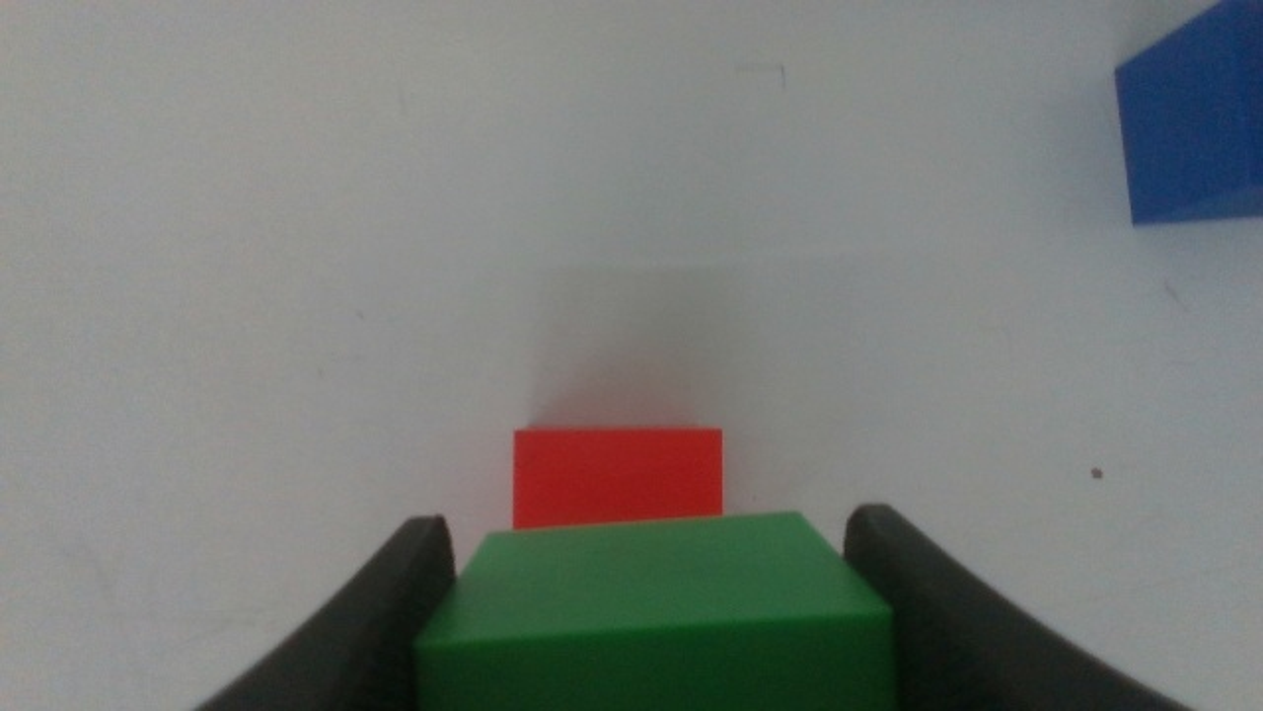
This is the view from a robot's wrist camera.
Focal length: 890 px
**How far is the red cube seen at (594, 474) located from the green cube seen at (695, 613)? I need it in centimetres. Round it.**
7

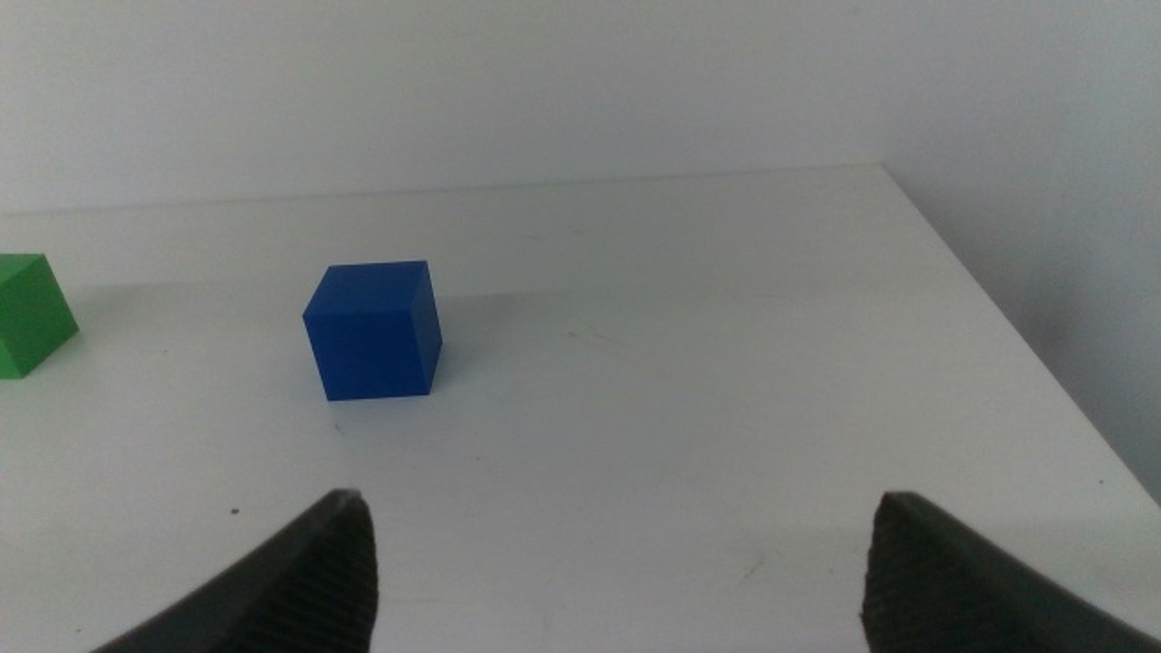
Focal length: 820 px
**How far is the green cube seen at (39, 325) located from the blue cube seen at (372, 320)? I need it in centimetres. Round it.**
22

